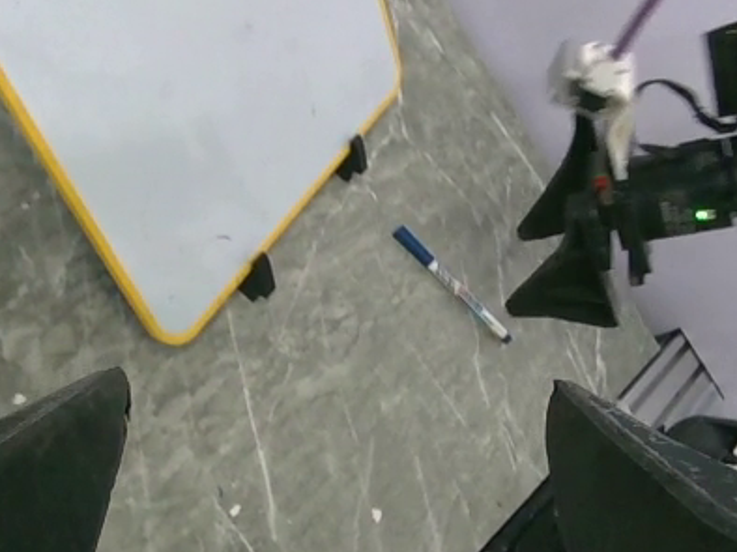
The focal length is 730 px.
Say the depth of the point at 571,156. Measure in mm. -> Approx. 518 millimetres
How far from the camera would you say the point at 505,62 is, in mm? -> Approx. 814 millimetres
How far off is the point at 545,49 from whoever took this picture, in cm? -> Approx. 79.8 centimetres
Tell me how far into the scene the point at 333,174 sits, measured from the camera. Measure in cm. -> Approx. 60.8 centimetres
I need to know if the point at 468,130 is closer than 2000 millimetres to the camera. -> Yes
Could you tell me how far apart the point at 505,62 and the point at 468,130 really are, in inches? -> Approx. 4.9 inches
